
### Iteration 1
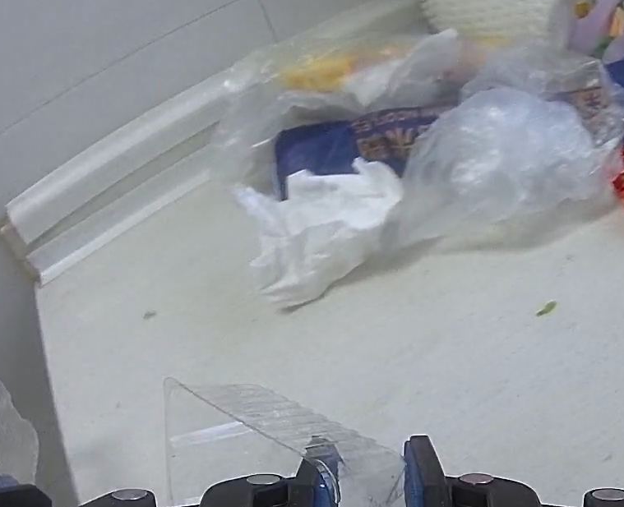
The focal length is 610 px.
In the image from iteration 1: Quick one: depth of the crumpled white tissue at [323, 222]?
28.1 cm.
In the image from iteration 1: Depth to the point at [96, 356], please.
33.6 cm.

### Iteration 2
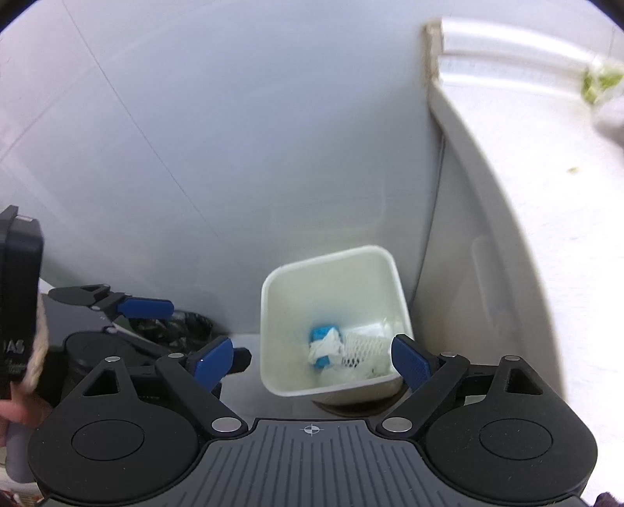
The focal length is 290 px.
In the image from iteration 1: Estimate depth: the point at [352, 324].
28.2 cm.
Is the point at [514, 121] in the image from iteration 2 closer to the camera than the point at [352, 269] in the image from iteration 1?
Yes.
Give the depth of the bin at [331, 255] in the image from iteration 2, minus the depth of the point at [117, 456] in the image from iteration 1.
20.9 cm.
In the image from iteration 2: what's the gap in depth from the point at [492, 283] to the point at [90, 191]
13.8 cm.
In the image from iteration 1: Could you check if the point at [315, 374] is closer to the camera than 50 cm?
Yes.
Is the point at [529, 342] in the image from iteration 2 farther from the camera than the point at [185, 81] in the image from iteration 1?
No.
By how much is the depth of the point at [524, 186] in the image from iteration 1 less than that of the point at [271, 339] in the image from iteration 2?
19.9 cm.
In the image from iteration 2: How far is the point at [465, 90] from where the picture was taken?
20.2 cm.
